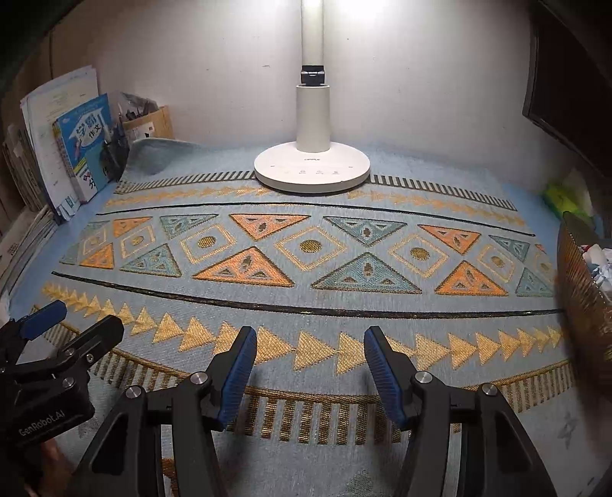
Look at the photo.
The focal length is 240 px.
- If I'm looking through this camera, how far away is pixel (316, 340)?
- 143 millimetres
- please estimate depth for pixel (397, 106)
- 288 millimetres
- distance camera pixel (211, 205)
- 247 millimetres
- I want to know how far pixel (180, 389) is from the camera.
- 66 millimetres
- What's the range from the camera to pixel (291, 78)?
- 276 millimetres
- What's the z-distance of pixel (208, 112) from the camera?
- 318 millimetres
